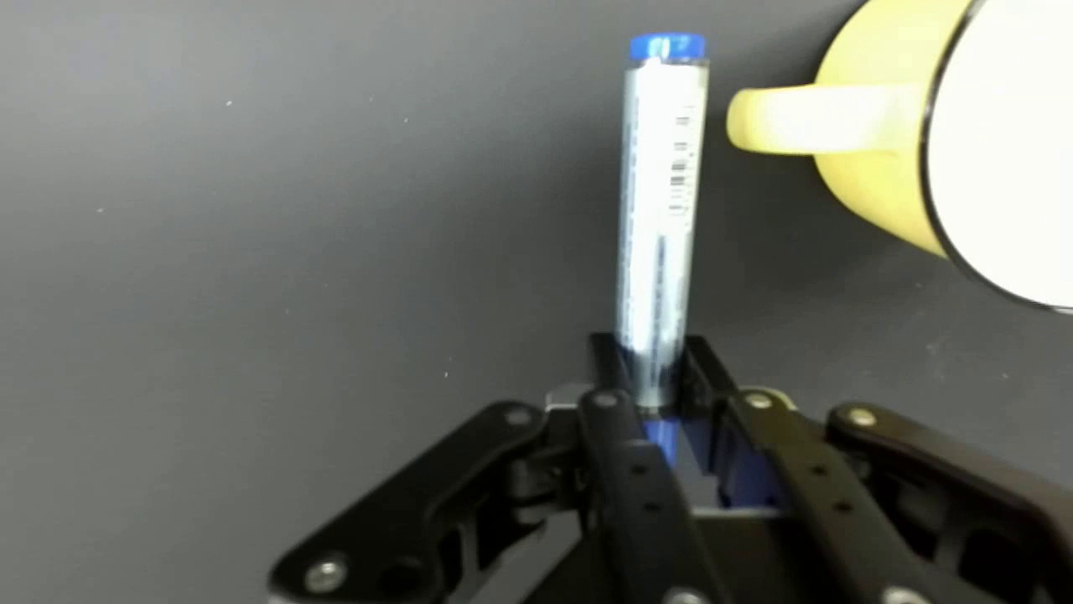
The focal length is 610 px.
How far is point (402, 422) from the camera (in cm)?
26.7
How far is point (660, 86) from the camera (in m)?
0.135
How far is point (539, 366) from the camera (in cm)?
25.6
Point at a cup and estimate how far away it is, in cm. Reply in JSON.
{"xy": [876, 50], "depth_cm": 16.2}
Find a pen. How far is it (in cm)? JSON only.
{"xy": [663, 185], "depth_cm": 14.1}
